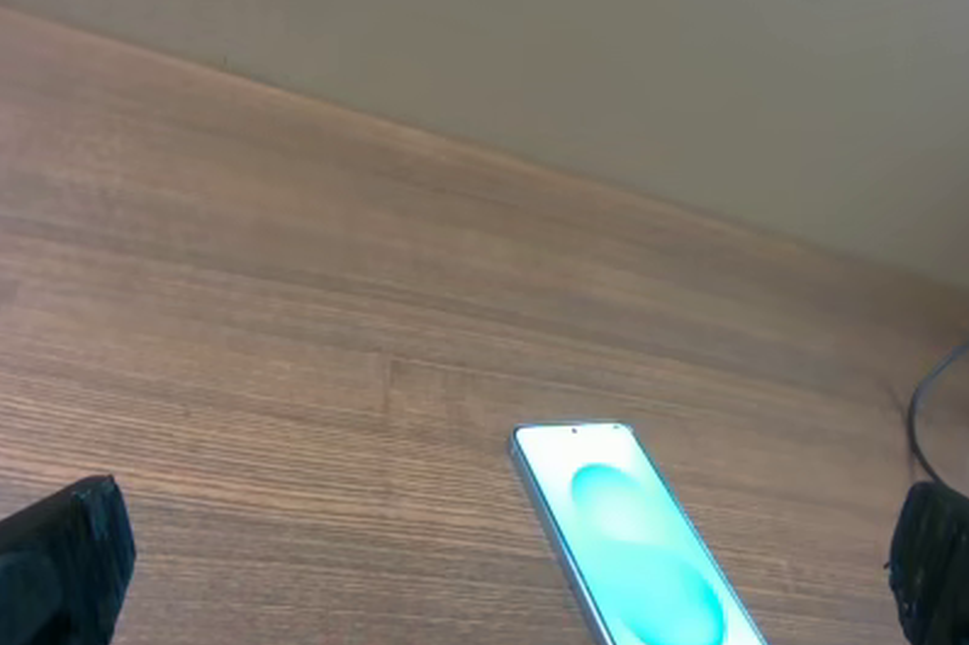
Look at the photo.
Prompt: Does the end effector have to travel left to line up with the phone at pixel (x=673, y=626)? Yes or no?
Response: No.

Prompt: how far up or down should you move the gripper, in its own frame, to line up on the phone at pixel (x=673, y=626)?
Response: 19.8 centimeters down.

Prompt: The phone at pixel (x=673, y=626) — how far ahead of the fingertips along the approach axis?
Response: 13.8 centimeters.

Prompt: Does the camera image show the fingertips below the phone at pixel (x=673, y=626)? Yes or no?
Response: No.

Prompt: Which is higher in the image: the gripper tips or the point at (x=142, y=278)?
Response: The point at (x=142, y=278).

